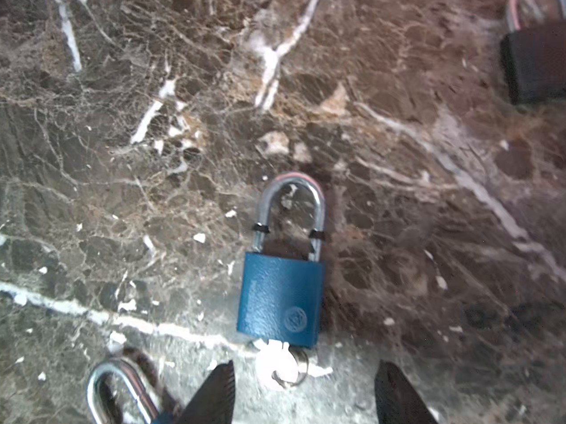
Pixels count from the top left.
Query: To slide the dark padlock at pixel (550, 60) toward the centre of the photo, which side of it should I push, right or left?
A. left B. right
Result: B
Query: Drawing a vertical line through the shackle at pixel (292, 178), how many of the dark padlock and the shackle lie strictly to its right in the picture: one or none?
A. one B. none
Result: A
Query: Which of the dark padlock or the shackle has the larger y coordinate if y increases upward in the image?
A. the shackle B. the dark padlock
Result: B
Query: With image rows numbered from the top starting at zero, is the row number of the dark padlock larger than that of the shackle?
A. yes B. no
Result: B
